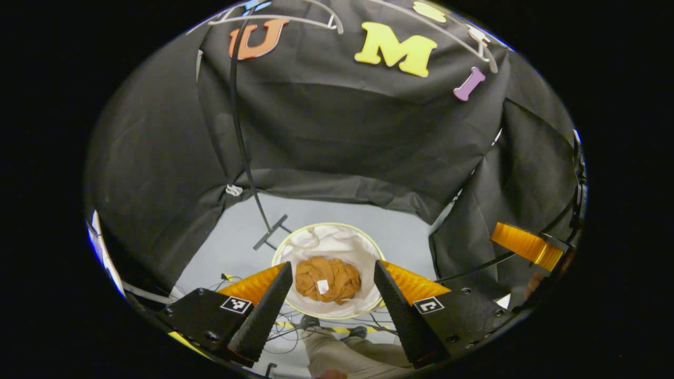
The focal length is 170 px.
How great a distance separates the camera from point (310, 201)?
1115mm

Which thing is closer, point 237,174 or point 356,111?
point 356,111

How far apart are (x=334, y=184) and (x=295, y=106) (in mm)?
554

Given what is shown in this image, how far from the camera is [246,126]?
697 millimetres

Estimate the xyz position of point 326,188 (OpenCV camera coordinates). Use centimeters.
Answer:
(-6.3, -3.3, 102.6)

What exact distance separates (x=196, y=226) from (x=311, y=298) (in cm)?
93.1

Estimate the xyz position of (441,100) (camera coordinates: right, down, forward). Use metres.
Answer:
(0.439, -0.442, 0.503)

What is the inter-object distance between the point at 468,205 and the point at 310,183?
35.38 inches

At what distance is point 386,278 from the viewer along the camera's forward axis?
0.395ft

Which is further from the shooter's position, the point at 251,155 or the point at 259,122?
the point at 251,155

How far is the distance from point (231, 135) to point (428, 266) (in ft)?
4.515

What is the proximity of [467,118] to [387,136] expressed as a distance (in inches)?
17.02

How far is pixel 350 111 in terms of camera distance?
61.8 centimetres

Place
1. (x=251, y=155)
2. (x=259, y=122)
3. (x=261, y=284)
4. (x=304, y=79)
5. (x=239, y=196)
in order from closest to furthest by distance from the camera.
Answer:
(x=261, y=284) → (x=304, y=79) → (x=259, y=122) → (x=251, y=155) → (x=239, y=196)

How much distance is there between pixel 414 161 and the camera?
781 millimetres

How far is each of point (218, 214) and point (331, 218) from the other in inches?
30.78

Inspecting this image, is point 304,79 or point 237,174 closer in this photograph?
point 304,79

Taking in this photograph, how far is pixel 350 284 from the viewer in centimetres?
56.6

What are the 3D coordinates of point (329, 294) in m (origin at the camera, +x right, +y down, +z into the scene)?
(-0.026, 0.428, 0.519)

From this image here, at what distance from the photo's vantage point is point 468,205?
626 mm

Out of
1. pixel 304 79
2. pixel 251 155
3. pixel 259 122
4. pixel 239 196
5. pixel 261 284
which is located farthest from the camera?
pixel 239 196

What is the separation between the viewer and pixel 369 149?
0.760 metres

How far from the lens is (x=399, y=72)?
448mm
